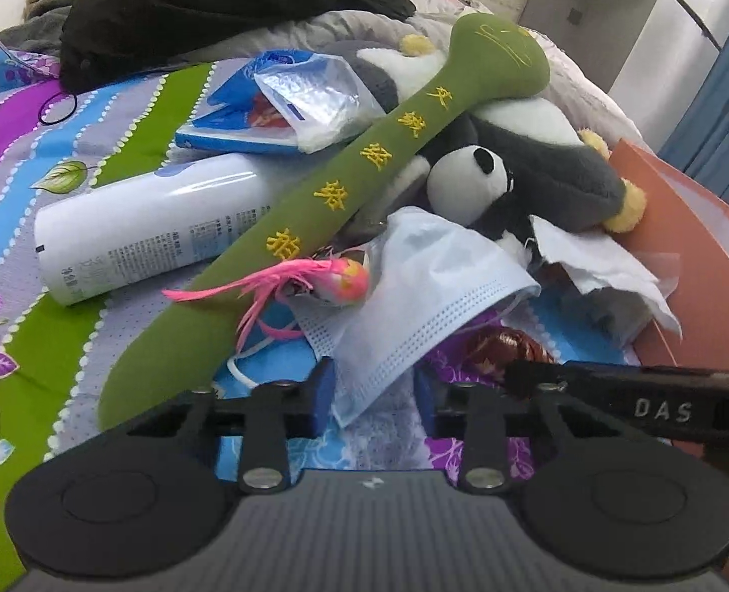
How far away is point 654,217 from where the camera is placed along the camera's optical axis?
9.96 inches

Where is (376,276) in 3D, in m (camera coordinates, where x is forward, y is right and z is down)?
(0.176, 0.005, -0.009)

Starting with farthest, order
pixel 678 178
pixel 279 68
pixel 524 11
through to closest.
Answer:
pixel 524 11 → pixel 678 178 → pixel 279 68

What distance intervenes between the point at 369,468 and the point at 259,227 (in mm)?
123

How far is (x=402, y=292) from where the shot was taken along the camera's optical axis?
163 mm

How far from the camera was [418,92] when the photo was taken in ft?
0.734

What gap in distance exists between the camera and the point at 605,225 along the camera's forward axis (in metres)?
0.279

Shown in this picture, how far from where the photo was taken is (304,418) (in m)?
0.093

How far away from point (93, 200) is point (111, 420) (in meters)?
0.113

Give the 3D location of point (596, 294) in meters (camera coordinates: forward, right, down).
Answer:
(0.256, 0.182, 0.001)

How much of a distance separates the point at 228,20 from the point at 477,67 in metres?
0.304

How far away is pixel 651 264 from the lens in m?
0.254

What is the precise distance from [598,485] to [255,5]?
1.641 ft

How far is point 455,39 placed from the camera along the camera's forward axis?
0.253 meters

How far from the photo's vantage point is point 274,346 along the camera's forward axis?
19.0cm

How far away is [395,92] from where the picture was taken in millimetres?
244

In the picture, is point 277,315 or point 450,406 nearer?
point 450,406

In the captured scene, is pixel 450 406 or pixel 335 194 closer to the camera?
pixel 450 406

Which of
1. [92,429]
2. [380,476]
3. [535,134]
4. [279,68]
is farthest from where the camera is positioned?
[535,134]

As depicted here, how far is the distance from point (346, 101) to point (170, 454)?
0.653 feet

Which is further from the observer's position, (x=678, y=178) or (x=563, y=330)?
(x=678, y=178)

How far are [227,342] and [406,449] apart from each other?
9.8 centimetres

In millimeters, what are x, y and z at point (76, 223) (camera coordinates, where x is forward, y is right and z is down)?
(149, -149, -35)
